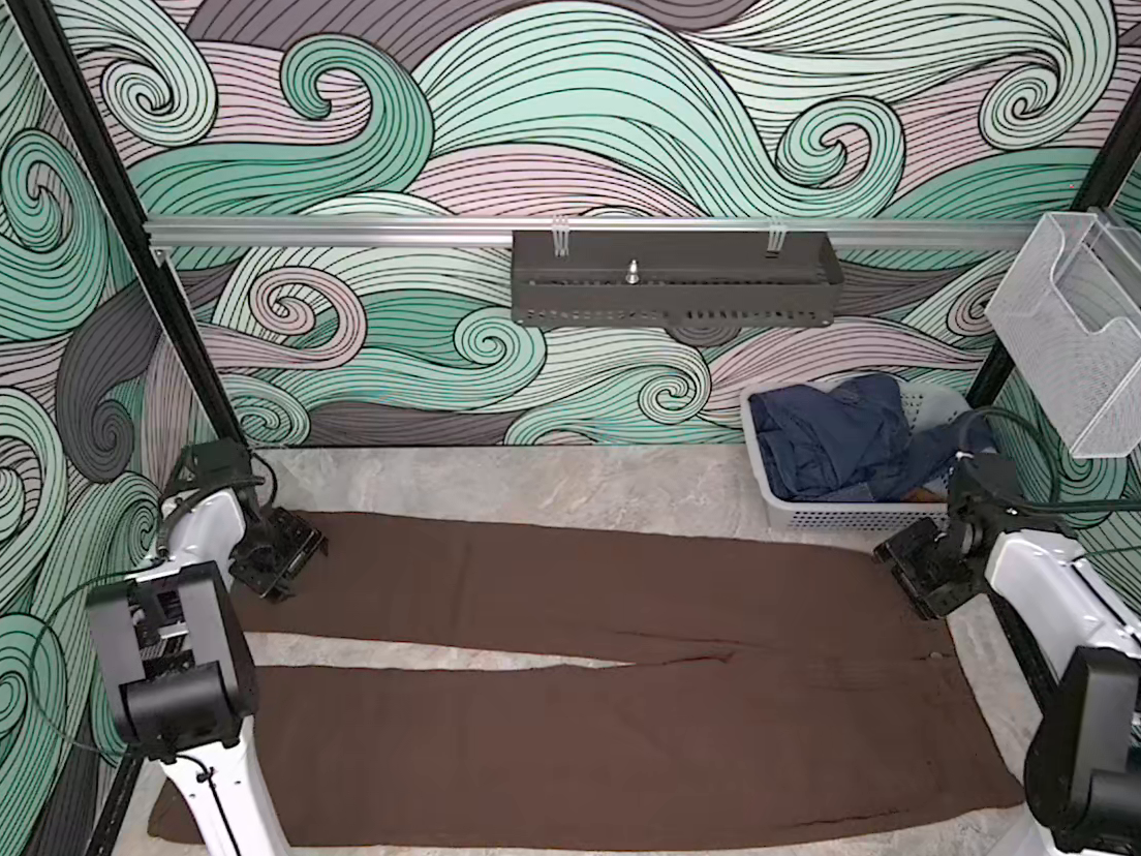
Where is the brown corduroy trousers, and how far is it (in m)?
(806, 715), 0.928 m
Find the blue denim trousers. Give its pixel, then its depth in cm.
(849, 438), 114.8 cm
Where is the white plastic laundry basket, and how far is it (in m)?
(922, 403), 1.209 m
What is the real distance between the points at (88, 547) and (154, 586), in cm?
41.2
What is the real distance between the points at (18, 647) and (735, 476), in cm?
97.6
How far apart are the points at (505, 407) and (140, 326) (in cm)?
52.8
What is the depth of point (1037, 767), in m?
0.527
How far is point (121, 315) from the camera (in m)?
0.969
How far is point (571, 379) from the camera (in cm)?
119.3
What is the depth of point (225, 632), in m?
0.566
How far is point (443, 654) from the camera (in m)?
1.003
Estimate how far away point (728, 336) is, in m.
1.145
